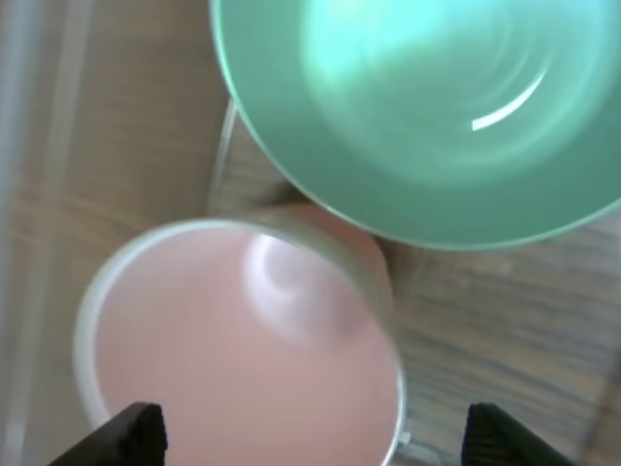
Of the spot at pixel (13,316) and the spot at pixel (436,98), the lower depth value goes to the spot at pixel (436,98).
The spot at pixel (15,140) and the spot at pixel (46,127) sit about 1.7 cm from each other.
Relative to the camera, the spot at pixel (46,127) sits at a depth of 22.0 cm.
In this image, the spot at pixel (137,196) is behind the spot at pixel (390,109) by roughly 4.3 cm.
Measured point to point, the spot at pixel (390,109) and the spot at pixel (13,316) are 19.1 cm apart.
